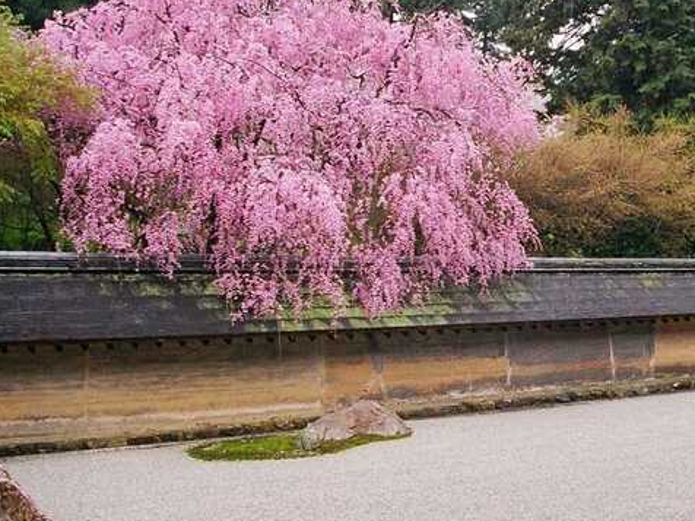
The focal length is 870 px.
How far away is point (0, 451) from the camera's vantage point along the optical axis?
9.48 m

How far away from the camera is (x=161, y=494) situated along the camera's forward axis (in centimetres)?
784

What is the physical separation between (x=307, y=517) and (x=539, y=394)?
634cm

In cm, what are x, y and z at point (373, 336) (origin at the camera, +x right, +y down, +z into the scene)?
(34, 100, 1149)

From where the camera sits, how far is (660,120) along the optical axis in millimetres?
21800

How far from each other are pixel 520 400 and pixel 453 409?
1166 millimetres

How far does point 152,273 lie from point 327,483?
3.81 m

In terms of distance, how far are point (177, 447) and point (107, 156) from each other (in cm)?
374

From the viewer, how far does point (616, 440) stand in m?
9.95

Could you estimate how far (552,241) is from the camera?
18.8m

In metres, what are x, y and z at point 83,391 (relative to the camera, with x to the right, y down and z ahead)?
(-2.90, 1.44, 9.94)

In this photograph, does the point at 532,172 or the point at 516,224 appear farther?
the point at 532,172

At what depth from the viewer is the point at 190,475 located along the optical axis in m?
8.52

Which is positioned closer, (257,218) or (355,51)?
(257,218)

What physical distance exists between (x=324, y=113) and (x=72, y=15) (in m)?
4.80

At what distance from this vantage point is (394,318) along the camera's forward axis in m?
11.4

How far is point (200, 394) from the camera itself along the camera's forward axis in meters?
10.5

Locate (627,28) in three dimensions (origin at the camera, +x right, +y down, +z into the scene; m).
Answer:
(8.70, -7.23, 26.04)

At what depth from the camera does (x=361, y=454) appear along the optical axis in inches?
364

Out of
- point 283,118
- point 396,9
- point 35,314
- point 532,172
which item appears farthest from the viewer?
point 532,172

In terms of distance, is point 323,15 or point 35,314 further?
point 323,15

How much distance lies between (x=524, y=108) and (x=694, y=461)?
8.43 m

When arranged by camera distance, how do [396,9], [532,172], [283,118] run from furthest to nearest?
[532,172], [396,9], [283,118]
